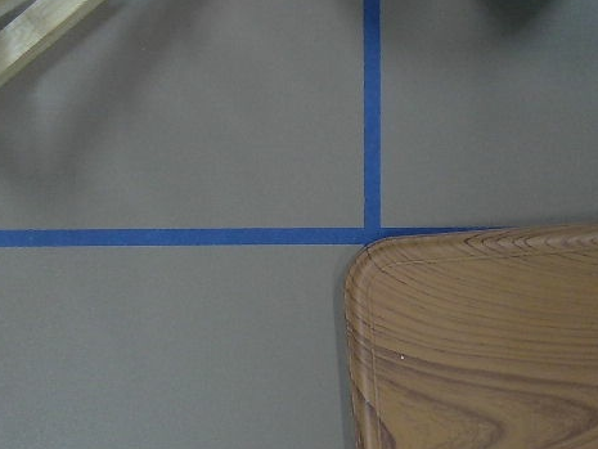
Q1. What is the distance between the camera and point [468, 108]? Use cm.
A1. Approx. 36.4 centimetres.

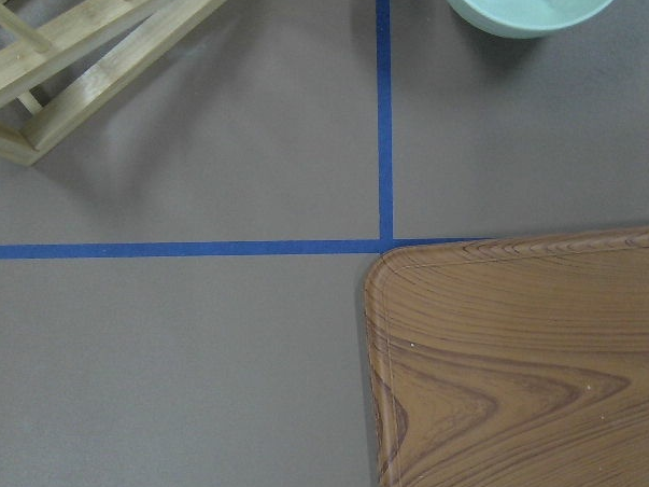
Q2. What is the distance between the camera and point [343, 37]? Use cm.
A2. Approx. 37.4 centimetres.

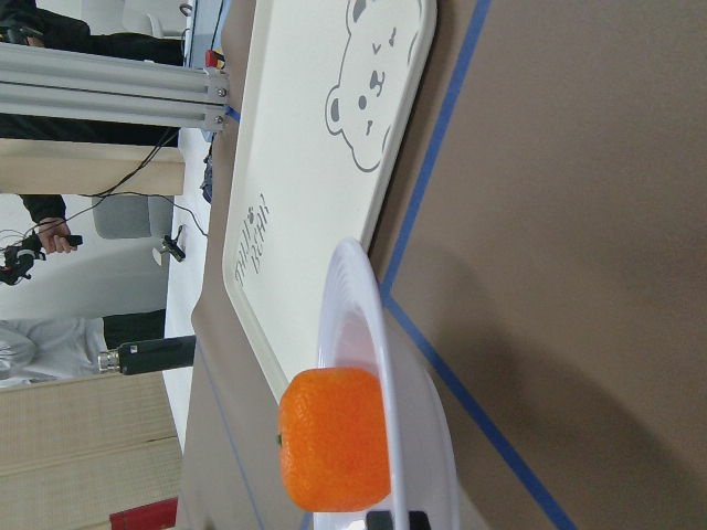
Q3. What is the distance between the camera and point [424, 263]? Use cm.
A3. Approx. 30.1 centimetres.

